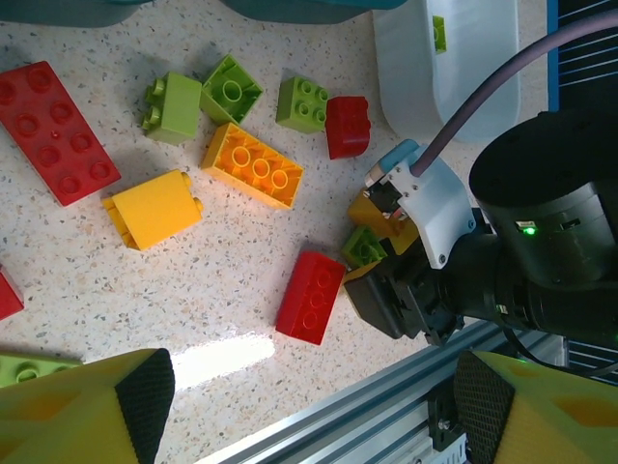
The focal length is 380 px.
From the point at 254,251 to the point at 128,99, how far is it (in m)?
0.126

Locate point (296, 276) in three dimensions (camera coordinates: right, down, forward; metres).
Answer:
(-0.009, 0.035, 0.287)

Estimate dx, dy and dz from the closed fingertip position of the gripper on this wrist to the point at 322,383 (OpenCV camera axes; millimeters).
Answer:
(10, 94, 223)

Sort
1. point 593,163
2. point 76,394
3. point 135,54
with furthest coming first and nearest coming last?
1. point 135,54
2. point 593,163
3. point 76,394

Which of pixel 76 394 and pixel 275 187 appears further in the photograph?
pixel 275 187

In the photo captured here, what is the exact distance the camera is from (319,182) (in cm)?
30.8

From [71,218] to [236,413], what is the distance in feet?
0.556

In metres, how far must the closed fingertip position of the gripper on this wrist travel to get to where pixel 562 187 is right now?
0.115

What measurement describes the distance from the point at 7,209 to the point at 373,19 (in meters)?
0.307

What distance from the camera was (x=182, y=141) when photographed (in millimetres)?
224

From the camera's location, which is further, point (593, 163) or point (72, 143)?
point (72, 143)

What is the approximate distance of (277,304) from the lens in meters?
0.286

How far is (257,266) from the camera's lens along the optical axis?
274mm

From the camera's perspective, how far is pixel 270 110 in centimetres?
27.7

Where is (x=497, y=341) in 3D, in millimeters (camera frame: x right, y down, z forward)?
(256, 149, 506)

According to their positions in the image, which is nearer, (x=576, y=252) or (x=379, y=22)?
(x=576, y=252)

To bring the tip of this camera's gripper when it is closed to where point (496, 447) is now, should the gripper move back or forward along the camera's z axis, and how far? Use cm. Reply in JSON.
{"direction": "back", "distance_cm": 1.8}

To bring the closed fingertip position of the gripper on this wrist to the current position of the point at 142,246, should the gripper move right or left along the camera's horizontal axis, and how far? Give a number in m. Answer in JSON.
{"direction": "left", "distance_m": 0.088}

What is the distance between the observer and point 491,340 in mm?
496

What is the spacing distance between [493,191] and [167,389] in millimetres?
142

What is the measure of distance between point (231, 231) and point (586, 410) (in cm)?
22.3

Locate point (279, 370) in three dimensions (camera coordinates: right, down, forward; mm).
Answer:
(-23, 107, 289)

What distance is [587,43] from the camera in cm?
60.2

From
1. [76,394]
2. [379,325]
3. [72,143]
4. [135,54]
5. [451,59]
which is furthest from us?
[451,59]

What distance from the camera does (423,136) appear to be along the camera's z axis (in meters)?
0.330

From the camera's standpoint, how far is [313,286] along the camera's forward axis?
11.02 inches

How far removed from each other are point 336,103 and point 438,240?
0.135 metres
